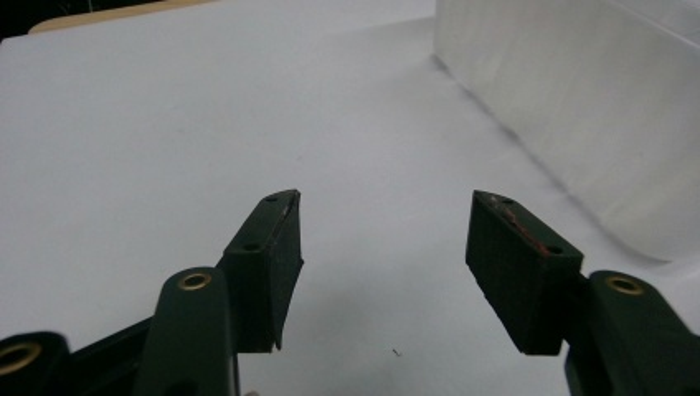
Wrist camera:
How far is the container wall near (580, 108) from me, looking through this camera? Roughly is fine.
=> 18 centimeters
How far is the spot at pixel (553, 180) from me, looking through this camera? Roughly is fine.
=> 21 centimeters
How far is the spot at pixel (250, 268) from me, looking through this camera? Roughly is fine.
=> 7 centimeters
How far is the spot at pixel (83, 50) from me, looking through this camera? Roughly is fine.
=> 30 centimeters
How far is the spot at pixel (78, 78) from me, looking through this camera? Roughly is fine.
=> 27 centimeters
